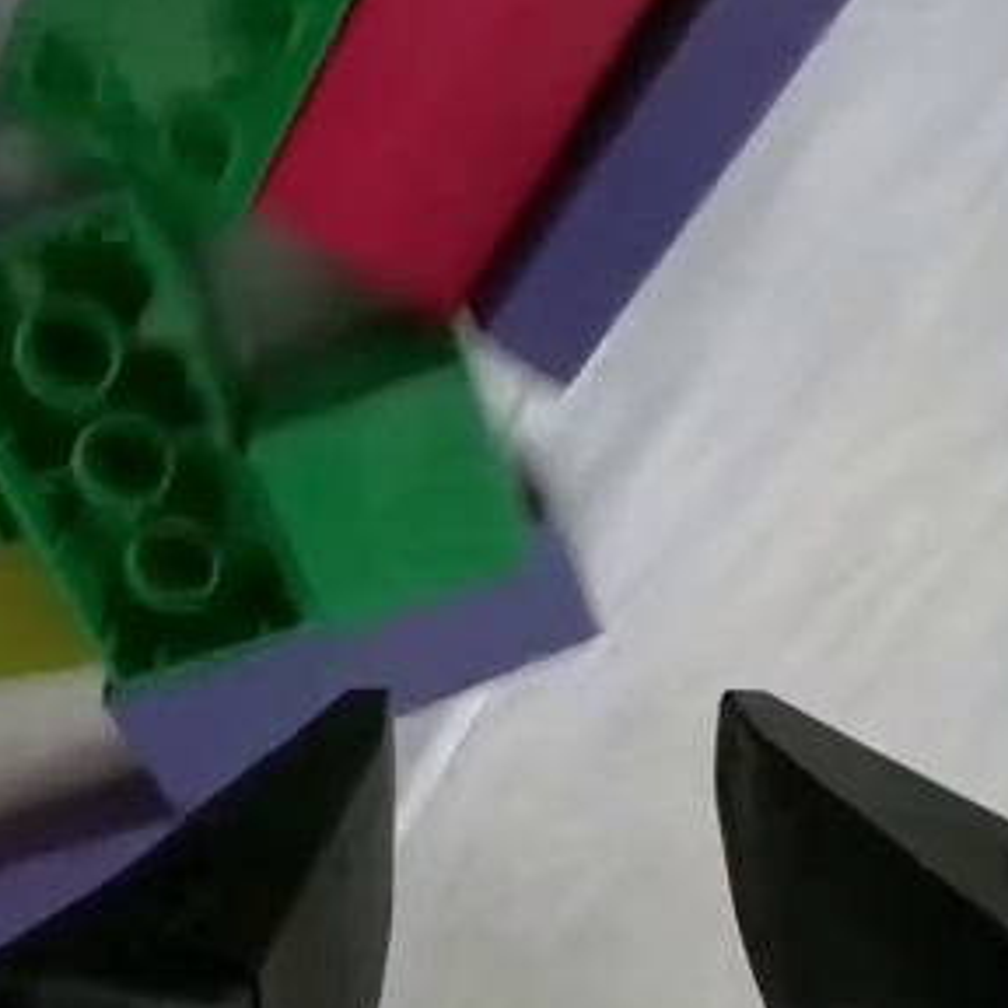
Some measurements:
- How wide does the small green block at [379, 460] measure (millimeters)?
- approximately 29 millimeters
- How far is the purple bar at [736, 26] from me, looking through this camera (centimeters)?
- approximately 12.5 centimeters
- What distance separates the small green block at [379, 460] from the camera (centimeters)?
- approximately 14.2 centimeters
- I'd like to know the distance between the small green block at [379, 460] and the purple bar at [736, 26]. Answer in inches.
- approximately 2.5 inches
